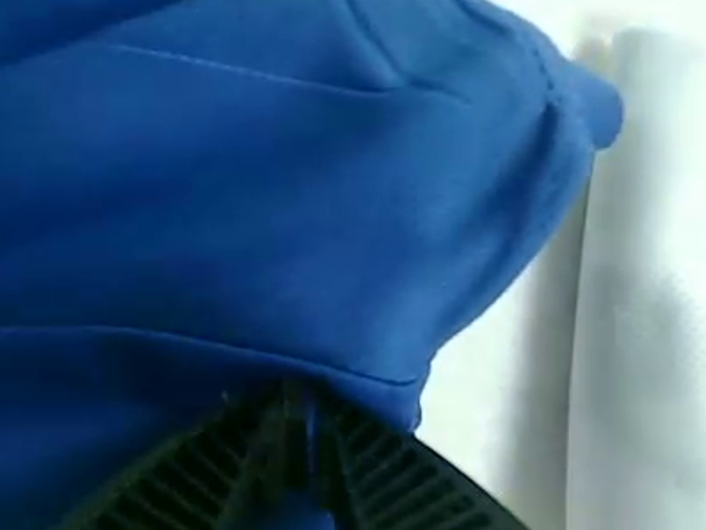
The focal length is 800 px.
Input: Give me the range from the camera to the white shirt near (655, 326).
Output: 13.7 cm
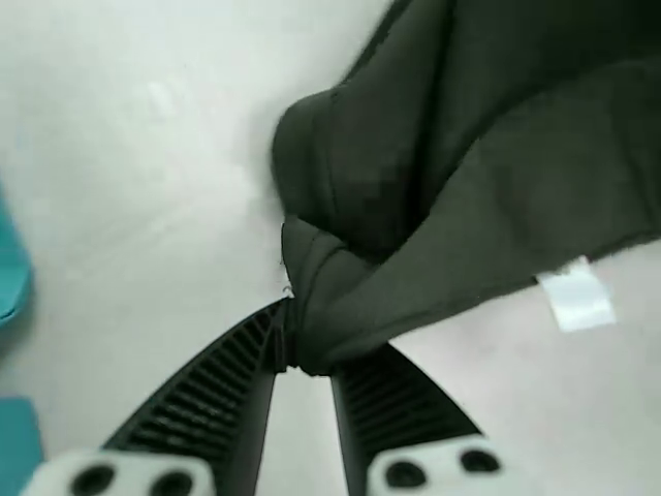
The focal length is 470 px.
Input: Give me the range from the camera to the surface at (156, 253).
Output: 16.7 cm
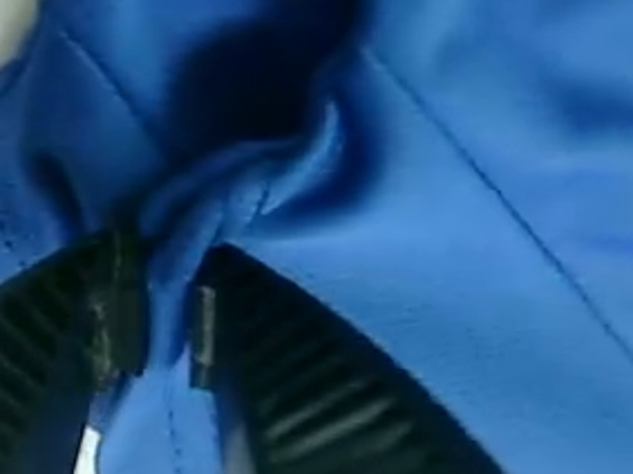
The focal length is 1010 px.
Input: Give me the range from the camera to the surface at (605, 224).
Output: 14.5 cm
